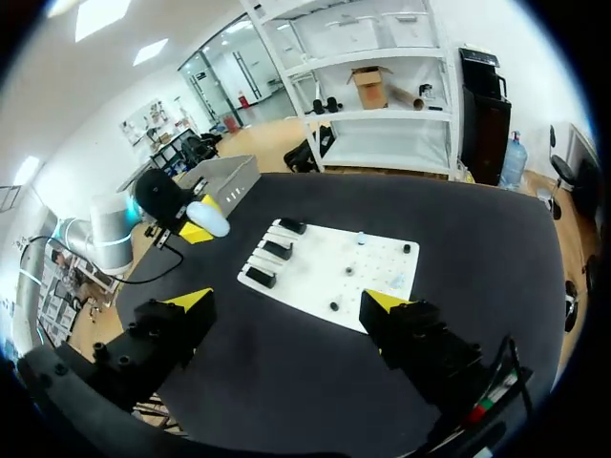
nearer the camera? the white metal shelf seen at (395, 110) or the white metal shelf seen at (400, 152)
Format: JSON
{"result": "white metal shelf seen at (395, 110)"}
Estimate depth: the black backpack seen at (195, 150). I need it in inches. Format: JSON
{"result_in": 92.5}
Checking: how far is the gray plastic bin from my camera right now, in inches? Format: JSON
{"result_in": 20.3}
